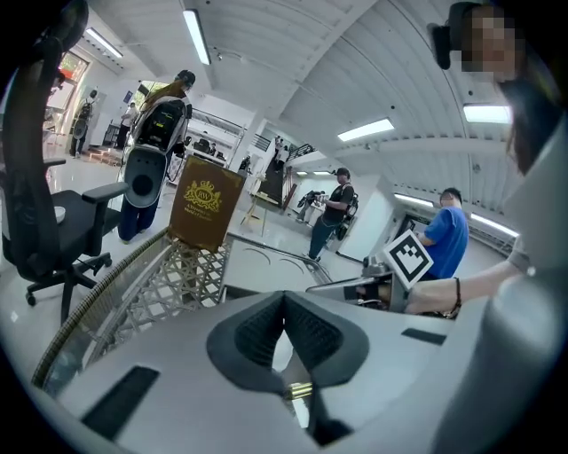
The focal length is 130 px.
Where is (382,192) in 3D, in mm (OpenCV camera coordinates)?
(3155, -1086, 3660)

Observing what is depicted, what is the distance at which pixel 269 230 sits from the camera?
3062 millimetres

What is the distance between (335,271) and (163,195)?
3822 mm

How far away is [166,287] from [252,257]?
203mm

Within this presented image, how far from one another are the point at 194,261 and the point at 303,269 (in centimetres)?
30.8

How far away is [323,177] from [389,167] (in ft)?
8.29

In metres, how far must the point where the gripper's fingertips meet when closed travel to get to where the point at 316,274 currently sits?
0.49

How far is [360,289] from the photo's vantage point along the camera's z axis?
0.16 meters

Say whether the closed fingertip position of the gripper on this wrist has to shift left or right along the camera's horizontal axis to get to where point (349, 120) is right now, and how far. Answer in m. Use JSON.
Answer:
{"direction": "right", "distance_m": 1.326}

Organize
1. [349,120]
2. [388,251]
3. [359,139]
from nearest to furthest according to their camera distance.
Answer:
[388,251], [349,120], [359,139]

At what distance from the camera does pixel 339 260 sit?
3.61 m

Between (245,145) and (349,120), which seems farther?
(245,145)

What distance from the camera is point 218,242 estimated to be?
33.6cm

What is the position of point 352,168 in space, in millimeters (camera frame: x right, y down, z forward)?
(2382, -1992, 4100)

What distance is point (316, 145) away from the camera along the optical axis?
3.54 meters

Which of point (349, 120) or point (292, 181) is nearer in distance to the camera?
point (349, 120)

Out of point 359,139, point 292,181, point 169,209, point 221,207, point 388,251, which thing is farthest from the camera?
point 292,181

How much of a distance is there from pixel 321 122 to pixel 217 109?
6908 millimetres

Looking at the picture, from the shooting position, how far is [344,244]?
389.7 cm

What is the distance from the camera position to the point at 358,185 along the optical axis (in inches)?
157.89

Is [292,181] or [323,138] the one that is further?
[292,181]

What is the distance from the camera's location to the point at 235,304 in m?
0.08

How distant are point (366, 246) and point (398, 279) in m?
4.97

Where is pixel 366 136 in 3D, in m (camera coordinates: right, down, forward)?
(1.825, -1.987, 2.320)

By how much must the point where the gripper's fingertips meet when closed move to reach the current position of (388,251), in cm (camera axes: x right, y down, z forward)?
(13.3, -2.0, 4.2)

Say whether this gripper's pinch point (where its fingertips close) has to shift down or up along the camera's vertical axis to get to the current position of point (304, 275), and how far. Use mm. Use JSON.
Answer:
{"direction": "down", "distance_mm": 88}

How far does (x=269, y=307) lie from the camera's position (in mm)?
80
